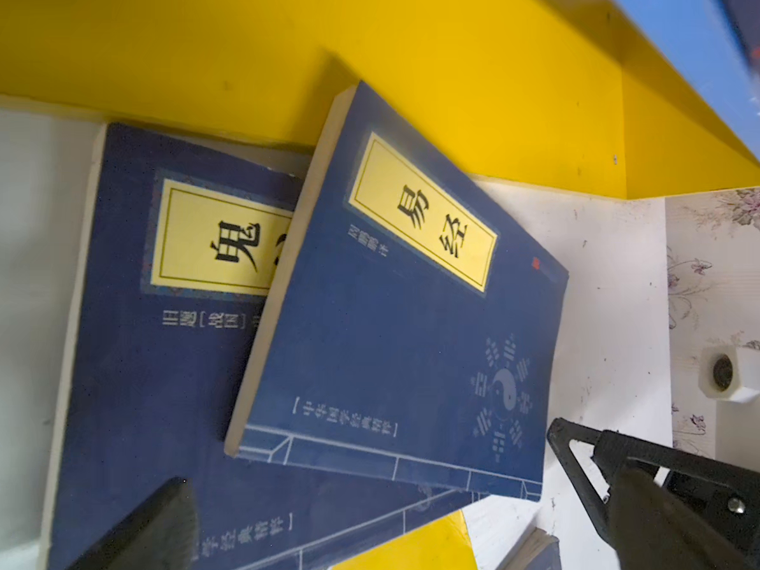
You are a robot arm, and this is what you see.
(1) What's the approach-axis offset to the navy blue book at (402, 360) from the fingertips? [inches]
Solution: 3.0 in.
